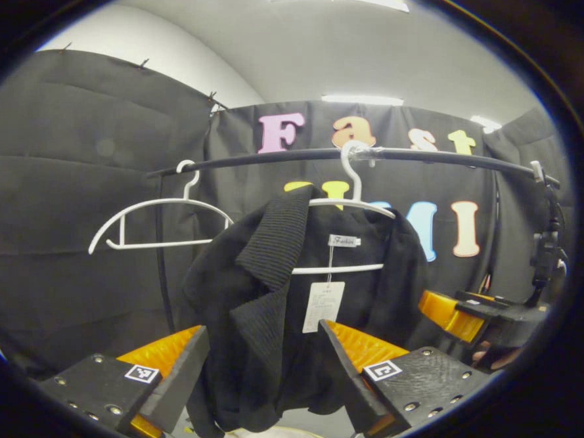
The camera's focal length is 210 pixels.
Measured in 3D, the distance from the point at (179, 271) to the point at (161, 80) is 129 cm.
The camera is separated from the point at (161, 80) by 80 cm.
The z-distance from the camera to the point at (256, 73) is 221 cm.
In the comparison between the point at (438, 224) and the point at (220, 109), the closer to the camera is the point at (438, 224).
